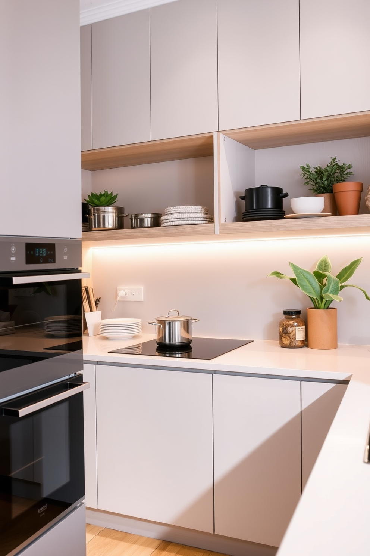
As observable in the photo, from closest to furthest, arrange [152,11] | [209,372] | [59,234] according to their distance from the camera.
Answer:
[59,234] < [209,372] < [152,11]

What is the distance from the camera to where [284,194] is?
2164 millimetres

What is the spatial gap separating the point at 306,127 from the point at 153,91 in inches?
29.6

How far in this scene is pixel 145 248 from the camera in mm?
2777

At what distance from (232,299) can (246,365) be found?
0.72 meters

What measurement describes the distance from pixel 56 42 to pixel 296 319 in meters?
1.50

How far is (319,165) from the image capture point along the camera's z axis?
235 cm

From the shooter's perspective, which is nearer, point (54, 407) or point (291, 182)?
point (54, 407)

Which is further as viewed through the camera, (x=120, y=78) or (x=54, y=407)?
(x=120, y=78)

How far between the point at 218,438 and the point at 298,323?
656 millimetres

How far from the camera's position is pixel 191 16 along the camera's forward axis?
2219 millimetres

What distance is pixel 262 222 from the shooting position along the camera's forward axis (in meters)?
2.13

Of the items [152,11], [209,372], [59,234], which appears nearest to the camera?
[59,234]

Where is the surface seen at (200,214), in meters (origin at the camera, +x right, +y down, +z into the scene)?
(0.08, -0.30, 2.29)

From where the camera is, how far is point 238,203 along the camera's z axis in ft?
7.73

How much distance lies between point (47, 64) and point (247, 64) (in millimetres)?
1045

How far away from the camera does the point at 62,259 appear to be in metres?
1.42

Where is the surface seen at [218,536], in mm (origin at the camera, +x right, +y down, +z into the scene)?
(141, 1074, 2014)

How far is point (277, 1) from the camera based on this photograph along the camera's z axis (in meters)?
2.05

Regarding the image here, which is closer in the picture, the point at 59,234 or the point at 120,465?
the point at 59,234

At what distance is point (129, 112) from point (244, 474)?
1.72 m

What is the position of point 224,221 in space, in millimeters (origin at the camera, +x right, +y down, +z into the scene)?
(183, -260, 2223)

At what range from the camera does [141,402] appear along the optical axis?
2.07 meters
